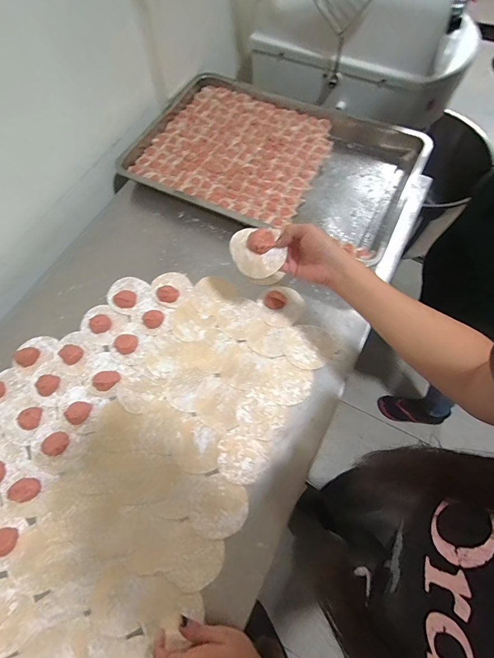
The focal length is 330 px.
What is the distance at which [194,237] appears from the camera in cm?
68.0

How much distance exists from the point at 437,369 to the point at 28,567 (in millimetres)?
582

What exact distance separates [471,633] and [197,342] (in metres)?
0.477

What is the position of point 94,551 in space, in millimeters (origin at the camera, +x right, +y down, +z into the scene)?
(-208, 304, 454)

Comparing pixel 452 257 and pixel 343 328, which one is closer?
pixel 343 328

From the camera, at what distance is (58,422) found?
0.527 m

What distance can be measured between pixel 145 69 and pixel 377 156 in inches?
21.24

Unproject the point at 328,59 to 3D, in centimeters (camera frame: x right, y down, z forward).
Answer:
(19.2, -63.6, 78.3)

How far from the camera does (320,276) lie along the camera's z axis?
0.456 metres

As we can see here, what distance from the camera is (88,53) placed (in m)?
0.640

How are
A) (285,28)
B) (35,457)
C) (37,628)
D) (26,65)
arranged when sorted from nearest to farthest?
(37,628), (35,457), (26,65), (285,28)

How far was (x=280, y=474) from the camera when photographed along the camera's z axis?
49.4 cm

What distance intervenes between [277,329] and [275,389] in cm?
10.6

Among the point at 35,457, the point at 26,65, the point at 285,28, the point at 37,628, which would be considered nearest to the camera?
the point at 37,628

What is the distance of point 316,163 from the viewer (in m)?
0.729

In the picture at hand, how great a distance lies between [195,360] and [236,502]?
0.745 ft

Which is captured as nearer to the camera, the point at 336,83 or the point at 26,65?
the point at 26,65

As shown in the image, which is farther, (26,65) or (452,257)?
(452,257)

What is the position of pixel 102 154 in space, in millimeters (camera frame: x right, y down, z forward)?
(-316, -384, 730)

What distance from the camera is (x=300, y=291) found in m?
0.615

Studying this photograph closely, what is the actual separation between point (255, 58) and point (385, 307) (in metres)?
0.839

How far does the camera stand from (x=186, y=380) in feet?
1.809

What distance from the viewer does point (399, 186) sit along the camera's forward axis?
713mm
